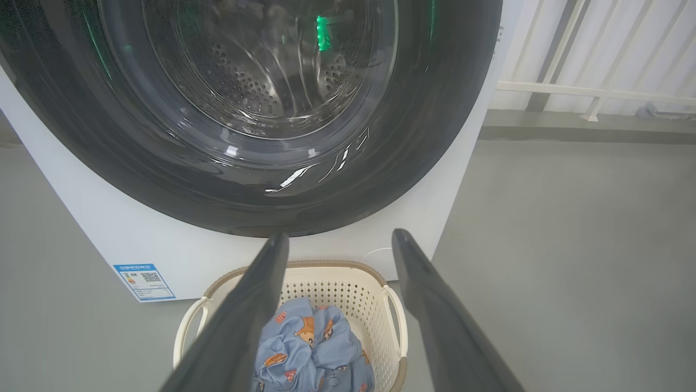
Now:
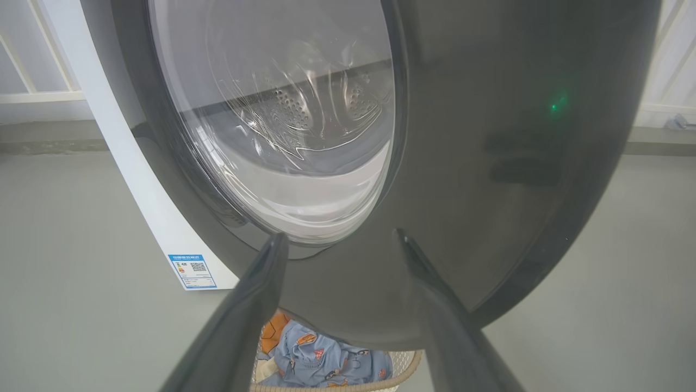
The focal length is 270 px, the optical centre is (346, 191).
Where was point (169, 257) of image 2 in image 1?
[116, 267]
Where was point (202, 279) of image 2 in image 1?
[157, 290]
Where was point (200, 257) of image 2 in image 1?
[151, 266]
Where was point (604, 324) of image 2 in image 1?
[589, 317]
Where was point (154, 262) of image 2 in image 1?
[104, 270]
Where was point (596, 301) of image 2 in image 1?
[579, 294]
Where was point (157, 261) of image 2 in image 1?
[108, 268]
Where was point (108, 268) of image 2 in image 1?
[51, 279]
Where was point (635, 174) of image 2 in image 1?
[610, 162]
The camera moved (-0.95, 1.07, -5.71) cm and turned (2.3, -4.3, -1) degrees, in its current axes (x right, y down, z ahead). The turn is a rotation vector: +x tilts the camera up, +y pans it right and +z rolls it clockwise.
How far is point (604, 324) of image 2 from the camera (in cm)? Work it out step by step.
In image 1: (589, 317)
Lens distortion: too large to triangulate
Estimated depth ≈ 53.9 cm
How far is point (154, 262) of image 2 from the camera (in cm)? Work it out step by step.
In image 1: (104, 270)
Lens distortion: too large to triangulate
Estimated depth ≈ 64.6 cm
